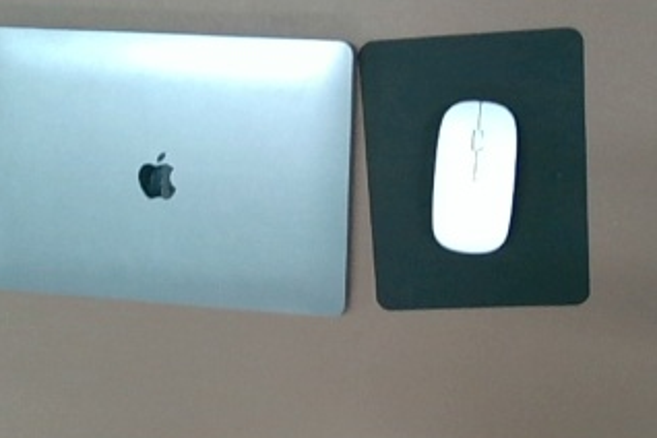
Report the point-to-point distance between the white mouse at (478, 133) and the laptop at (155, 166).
25.1 cm
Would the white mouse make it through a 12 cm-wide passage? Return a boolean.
true
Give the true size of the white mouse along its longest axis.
11.5 cm
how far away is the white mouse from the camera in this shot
58.8 cm
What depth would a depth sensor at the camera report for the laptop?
62.4 cm
